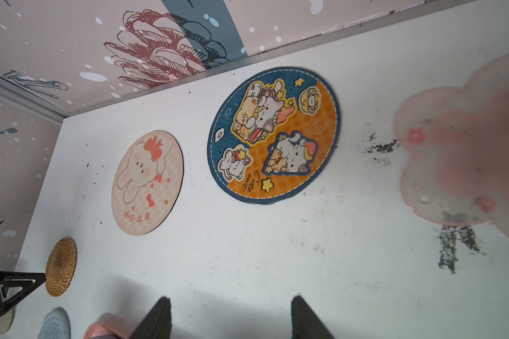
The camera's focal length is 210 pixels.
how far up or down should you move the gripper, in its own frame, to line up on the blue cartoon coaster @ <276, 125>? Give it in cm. Up: 3 cm.
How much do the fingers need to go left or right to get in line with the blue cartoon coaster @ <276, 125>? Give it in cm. Right: 6 cm.
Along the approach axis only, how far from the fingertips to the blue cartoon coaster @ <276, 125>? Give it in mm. 221 mm.
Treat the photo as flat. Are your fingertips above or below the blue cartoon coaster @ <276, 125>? Below.
